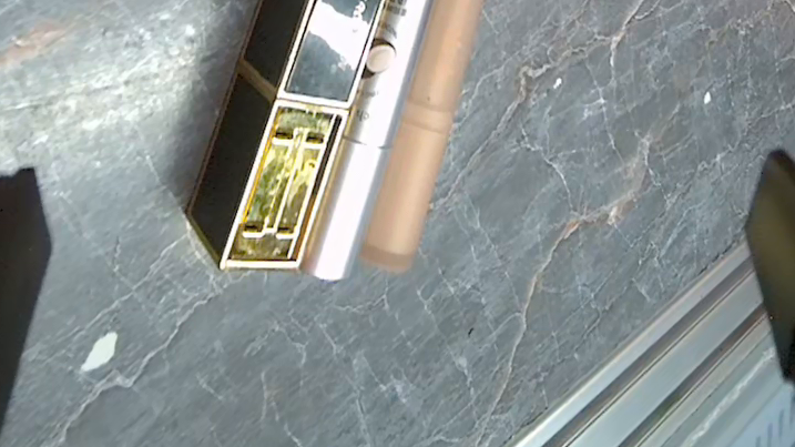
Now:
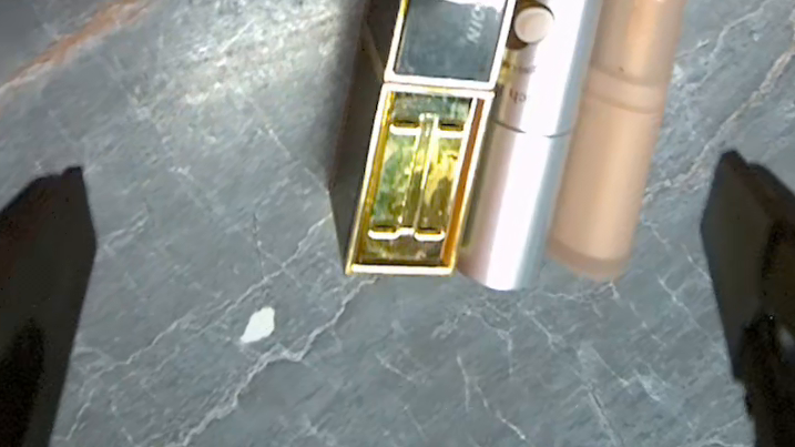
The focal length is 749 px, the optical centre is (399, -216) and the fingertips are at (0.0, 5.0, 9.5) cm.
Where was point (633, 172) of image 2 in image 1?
[426, 186]
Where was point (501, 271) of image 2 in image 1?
[330, 268]
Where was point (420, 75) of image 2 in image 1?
[302, 94]
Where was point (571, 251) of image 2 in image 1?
[379, 251]
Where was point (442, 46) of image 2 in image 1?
[320, 71]
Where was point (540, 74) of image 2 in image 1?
[379, 98]
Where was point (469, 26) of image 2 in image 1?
[340, 56]
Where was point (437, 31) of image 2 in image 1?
[319, 58]
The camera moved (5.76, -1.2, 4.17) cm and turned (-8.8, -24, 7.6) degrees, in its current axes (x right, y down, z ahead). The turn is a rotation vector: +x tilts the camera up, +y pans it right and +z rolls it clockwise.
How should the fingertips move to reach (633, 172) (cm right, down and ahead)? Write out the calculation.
Same point in image 1: (426, 186)
Lens distortion: small
With the camera's turn undone = (426, 186) rotated by (8.8, 24, -7.6) degrees = (802, 57)
Shift in x = 802 - 633 = 169 px
Pixels from centre = 802 - 399 = 403 px
Depth = (focal length · move right - pixels from centre · move ahead) / shift = (749 · 5.76 - 403 · 4.17) / 169 = (4314.24 - 1680.51) / 169 = 2633.73 / 169 = 15.6 cm
Right of the camera ≈ 4.9 cm
Down from the camera ≈ 7.6 cm
Offset = (right, down, depth) - fingertips = (4.9, 7.6, 15.6) - (0.0, 5.0, 9.5) = (4.9, 2.6, 6.1) cm
Would closing now pinch that exact spot? no
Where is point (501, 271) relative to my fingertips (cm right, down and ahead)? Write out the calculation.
Same point in image 1: (330, 268)
Lens distortion: small
With the camera's turn undone = (330, 268) rotated by (8.8, 24, -7.6) degrees = (703, 127)
Shift in x = 703 - 501 = 202 px
Pixels from centre = 703 - 399 = 304 px
Depth = (focal length · move right - pixels from centre · move ahead) / shift = (749 · 5.76 - 304 · 4.17) / 202 = (4314.24 - 1267.68) / 202 = 3046.56 / 202 = 15.1 cm
Right of the camera ≈ 2.1 cm
Down from the camera ≈ 9.2 cm
Offset = (right, down, depth) - fingertips = (2.1, 9.2, 15.1) - (0.0, 5.0, 9.5) = (2.1, 4.2, 5.6) cm
Would closing now pinch that exact spot? no
